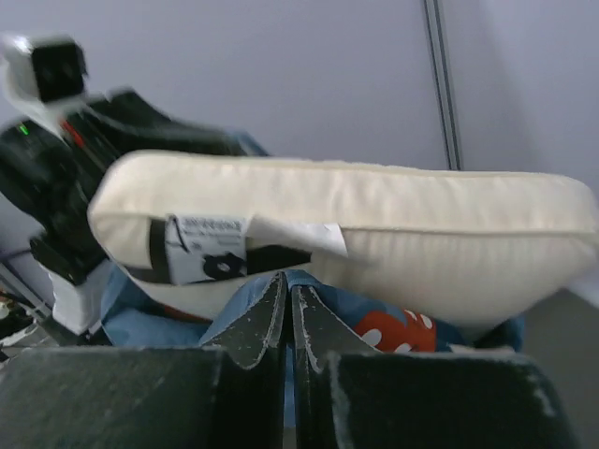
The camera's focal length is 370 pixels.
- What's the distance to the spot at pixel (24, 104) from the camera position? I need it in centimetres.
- 24.9cm
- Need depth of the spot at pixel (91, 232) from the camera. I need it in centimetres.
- 31.1cm
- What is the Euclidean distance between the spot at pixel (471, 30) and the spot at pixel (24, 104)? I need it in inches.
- 30.9in
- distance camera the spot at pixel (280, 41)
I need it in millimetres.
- 709mm
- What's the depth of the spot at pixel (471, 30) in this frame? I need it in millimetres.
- 727mm
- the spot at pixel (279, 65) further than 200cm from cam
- no
